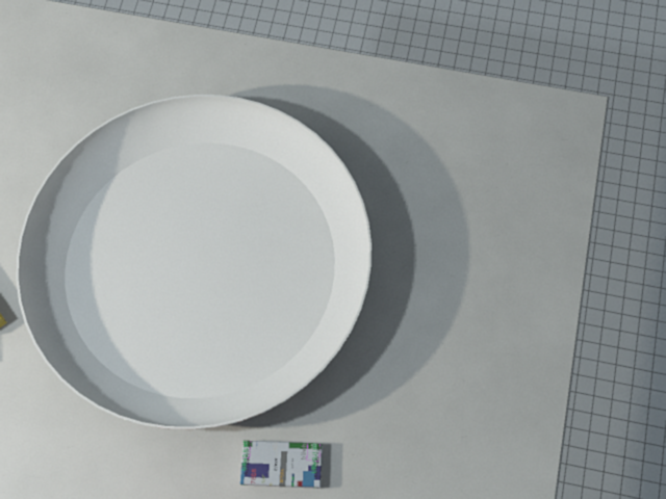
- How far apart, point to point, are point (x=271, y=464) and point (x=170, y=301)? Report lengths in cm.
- Approximately 14.7 cm
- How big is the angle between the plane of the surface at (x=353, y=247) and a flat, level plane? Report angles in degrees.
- Approximately 38 degrees
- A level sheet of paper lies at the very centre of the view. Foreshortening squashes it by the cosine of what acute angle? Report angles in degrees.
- Approximately 20 degrees
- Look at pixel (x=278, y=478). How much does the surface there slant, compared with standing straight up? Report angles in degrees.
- Approximately 89 degrees
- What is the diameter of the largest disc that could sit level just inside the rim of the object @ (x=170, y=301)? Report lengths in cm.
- Approximately 26.3 cm
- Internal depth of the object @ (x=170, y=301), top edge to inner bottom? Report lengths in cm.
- Approximately 3.0 cm
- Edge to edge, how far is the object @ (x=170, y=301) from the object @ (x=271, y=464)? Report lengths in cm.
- Approximately 2.0 cm
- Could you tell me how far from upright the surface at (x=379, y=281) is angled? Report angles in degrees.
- Approximately 90 degrees
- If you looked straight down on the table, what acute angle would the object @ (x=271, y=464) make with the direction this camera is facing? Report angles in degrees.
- Approximately 84 degrees
